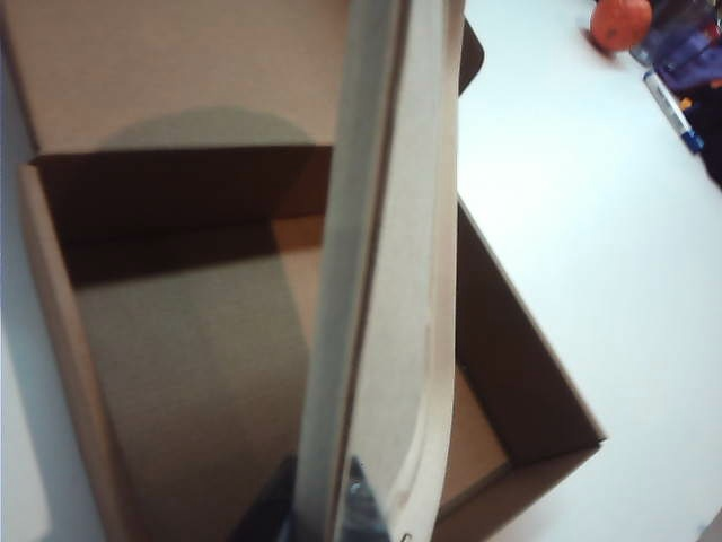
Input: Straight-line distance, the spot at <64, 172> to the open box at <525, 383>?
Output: About 23.6 centimeters.
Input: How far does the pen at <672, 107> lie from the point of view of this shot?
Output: About 73.9 centimeters.
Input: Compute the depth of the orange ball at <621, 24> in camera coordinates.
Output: About 70.4 centimeters.
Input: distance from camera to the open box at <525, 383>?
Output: About 27.7 centimeters.
